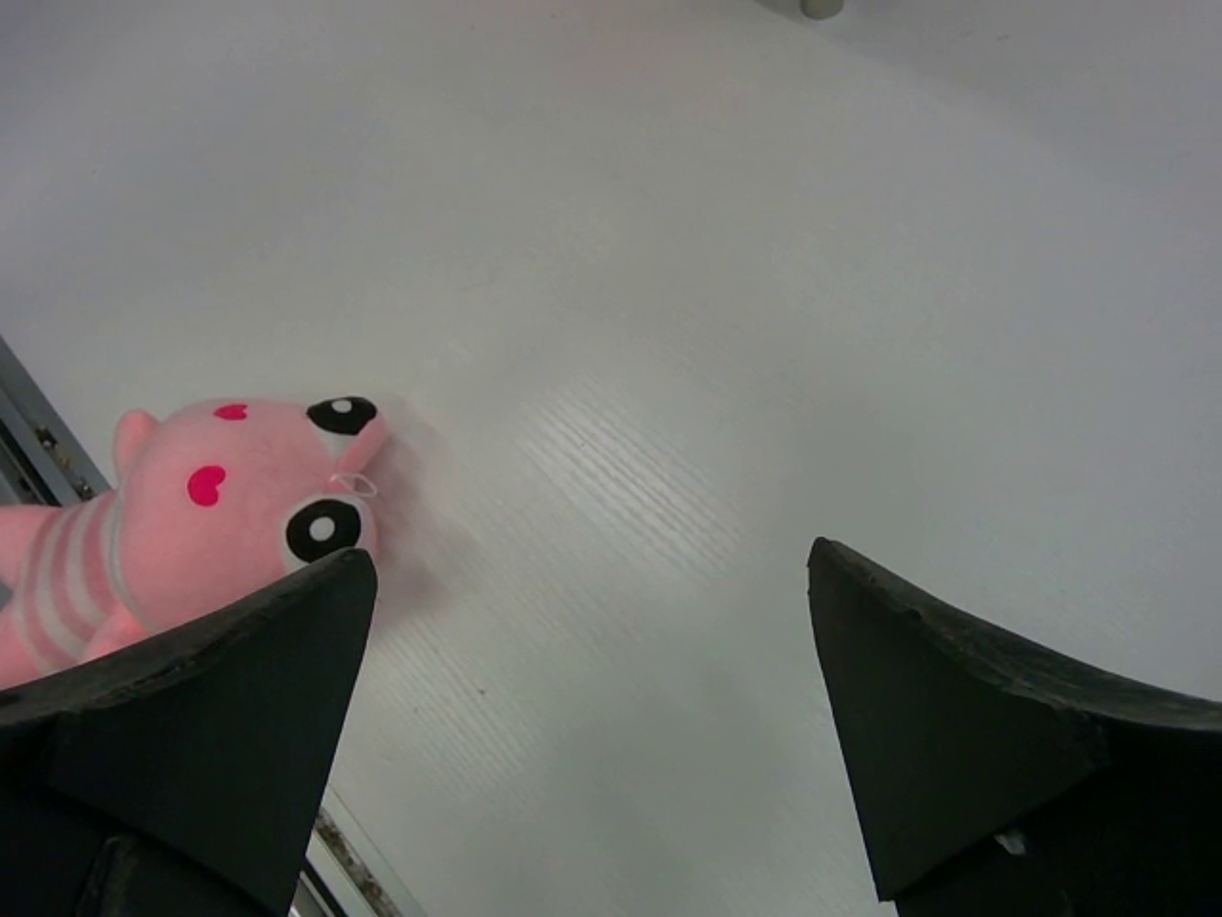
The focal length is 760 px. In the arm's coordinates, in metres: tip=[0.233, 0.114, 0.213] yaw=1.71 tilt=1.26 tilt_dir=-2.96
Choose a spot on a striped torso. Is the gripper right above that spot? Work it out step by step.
Striped torso: at (62, 602)
Where the gripper would land: (676, 672)
Offset right in the image ≈ -0.258 m
Offset up in the image ≈ 0.029 m
Image right, in the arm's axes = (cos(yaw), sin(yaw)) = (cos(1.71), sin(1.71)) = (-0.139, 0.990)
Image up, in the arm's axes = (-sin(yaw), cos(yaw)) = (-0.990, -0.139)
Move = offset right × image right + offset up × image up = -0.258 × (-0.139, 0.990) + 0.029 × (-0.990, -0.139) = (0.007, -0.259) m
Goal = tip + move = (0.233, 0.114) + (0.007, -0.259) = (0.240, -0.145) m
Length of the move = √(0.007² + (-0.259)²) = 0.259 m
Lined up (within 0.02 m)? 0.259 ≥ 0.02, so no
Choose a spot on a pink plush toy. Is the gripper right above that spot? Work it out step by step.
Pink plush toy: at (239, 491)
Where the gripper would land: (676, 672)
Offset right in the image ≈ -0.163 m
Offset up in the image ≈ 0.064 m
Image right, in the arm's axes = (cos(yaw), sin(yaw)) = (cos(1.71), sin(1.71)) = (-0.139, 0.990)
Image up, in the arm's axes = (-sin(yaw), cos(yaw)) = (-0.990, -0.139)
Move = offset right × image right + offset up × image up = -0.163 × (-0.139, 0.990) + 0.064 × (-0.990, -0.139) = (-0.041, -0.170) m
Goal = tip + move = (0.233, 0.114) + (-0.041, -0.170) = (0.192, -0.056) m
Length of the move = √((-0.041)² + (-0.170)²) = 0.175 m
Lined up (within 0.02 m)? 0.175 ≥ 0.02, so no
